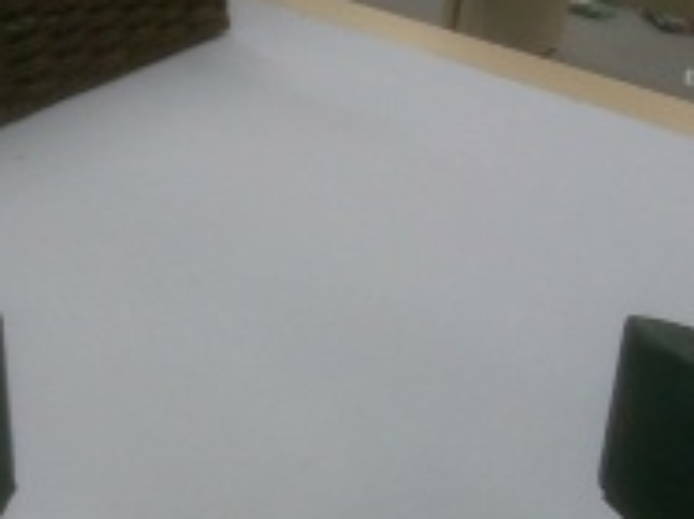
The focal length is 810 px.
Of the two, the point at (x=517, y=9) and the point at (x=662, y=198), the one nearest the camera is the point at (x=662, y=198).
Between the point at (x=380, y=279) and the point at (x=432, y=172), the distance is 3.7 in.
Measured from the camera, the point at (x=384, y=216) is 14.4 in away.
